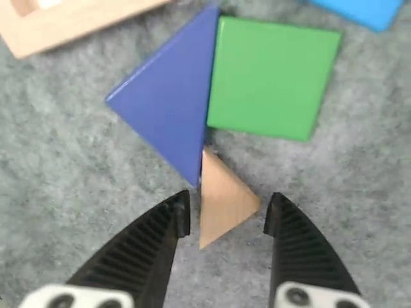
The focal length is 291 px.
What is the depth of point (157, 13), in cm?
9.2
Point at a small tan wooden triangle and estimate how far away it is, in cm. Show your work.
Position in the image: (222, 192)
Endpoints: (201, 198), (259, 200)
Span in the image = √((259 − 201)² + (200 − 198)²) = 58 px
Physical span ≈ 2.3 cm
Depth = focal length × physical span ÷ span in the image = 291 × 2.3 ÷ 58 = 11.5 cm
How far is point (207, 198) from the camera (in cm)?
11.4
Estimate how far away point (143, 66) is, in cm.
9.3
